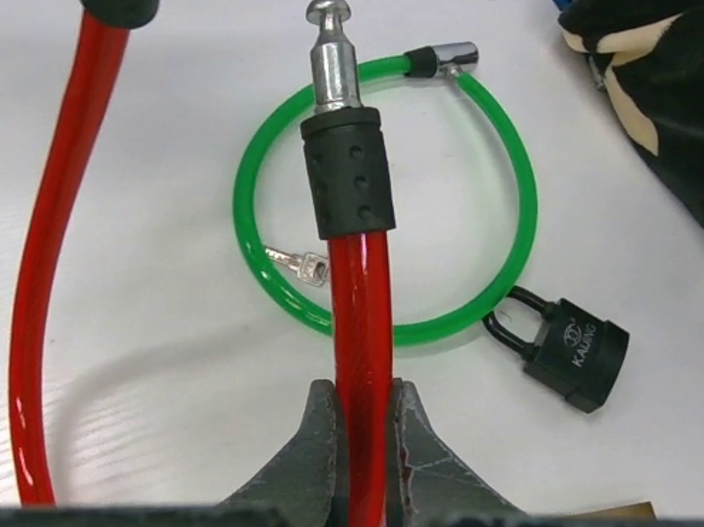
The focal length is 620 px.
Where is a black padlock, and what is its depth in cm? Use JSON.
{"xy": [575, 351], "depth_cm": 35.5}
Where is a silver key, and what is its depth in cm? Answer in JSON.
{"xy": [312, 269], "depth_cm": 35.3}
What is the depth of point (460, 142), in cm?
43.4
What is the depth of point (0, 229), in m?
0.32
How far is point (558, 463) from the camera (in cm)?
35.2
